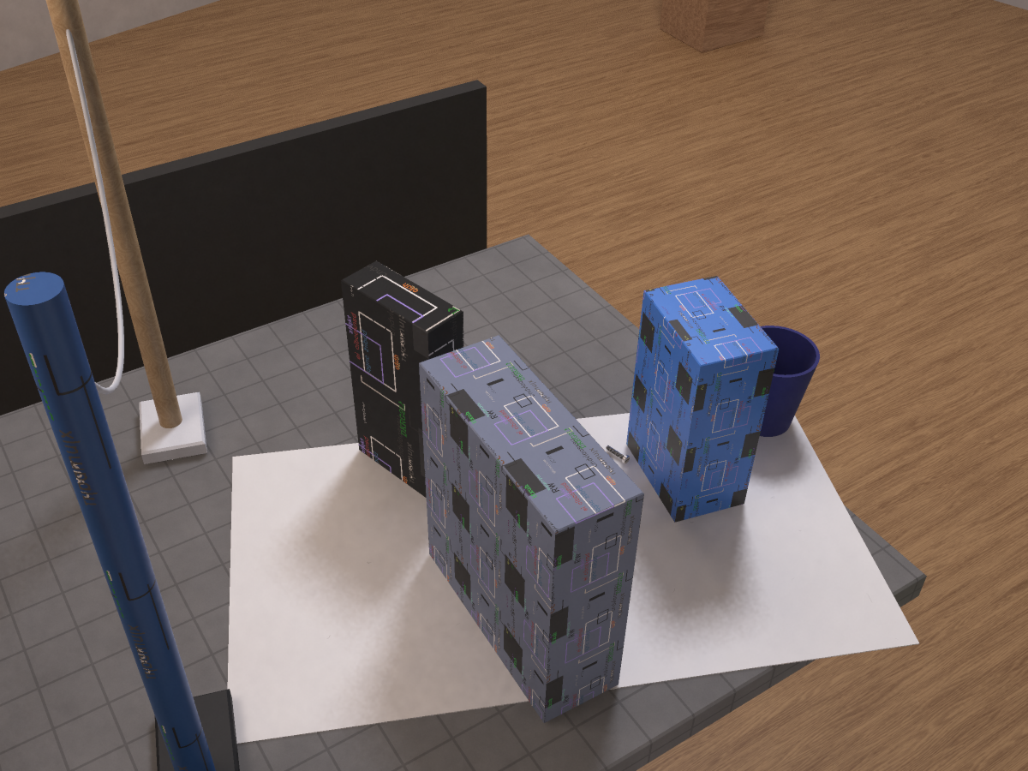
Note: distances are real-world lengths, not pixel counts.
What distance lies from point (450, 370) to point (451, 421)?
0.036m

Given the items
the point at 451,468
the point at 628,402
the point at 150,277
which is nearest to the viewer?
the point at 451,468

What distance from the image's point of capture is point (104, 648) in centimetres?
79.4

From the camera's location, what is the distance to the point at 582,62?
345.6 cm

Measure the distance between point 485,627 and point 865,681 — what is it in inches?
45.40

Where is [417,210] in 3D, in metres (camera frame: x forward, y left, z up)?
(1.249, 0.110, 0.200)

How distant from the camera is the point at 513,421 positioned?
692 mm

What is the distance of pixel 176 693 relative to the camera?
62.7 centimetres

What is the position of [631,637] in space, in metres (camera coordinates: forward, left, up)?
(0.807, -0.087, -0.186)

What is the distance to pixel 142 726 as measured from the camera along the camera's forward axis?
748mm

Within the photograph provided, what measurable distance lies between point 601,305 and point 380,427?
0.315 metres

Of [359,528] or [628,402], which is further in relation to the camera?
[628,402]

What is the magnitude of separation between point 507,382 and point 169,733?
0.976ft

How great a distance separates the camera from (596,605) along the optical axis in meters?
0.695

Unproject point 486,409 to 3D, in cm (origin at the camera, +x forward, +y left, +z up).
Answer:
(70.0, 1.8, -1.6)

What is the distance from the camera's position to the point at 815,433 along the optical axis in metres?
2.184

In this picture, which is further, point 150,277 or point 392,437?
point 150,277

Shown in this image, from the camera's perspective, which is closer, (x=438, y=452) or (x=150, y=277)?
(x=438, y=452)

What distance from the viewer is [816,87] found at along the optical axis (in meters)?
3.349

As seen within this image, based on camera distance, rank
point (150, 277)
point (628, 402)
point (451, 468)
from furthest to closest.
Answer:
point (150, 277)
point (628, 402)
point (451, 468)

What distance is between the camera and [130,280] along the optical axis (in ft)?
2.775

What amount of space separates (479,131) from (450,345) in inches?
19.35

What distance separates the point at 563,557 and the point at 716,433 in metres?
0.241
